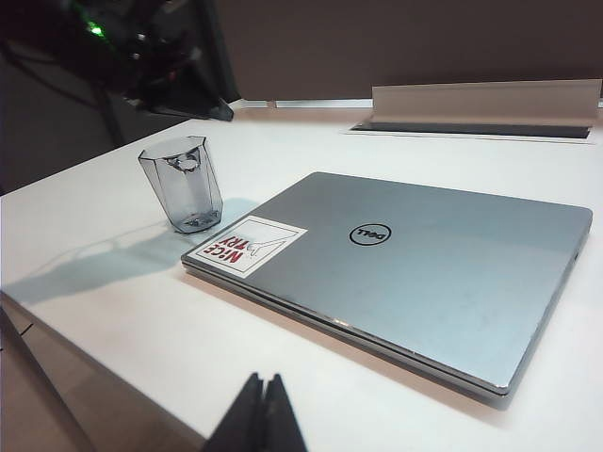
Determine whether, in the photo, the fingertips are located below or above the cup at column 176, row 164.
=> below
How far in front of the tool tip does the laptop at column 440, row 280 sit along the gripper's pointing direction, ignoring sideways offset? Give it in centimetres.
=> 20.1 centimetres
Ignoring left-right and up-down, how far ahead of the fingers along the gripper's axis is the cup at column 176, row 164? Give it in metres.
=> 0.373 metres
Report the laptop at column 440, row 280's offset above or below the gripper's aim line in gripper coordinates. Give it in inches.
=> down: 5.1 inches
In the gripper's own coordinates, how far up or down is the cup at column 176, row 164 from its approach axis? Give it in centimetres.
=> down: 10.9 centimetres
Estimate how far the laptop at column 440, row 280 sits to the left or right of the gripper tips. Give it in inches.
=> right: 4.3 inches
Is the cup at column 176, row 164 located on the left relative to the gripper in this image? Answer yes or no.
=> yes
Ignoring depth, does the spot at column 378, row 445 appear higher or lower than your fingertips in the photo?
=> lower
